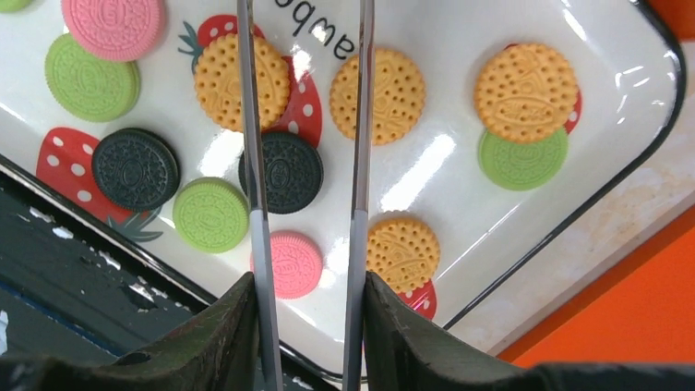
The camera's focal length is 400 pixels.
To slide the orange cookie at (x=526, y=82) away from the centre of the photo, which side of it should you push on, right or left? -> left
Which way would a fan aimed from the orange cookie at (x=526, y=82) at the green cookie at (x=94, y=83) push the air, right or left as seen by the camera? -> left
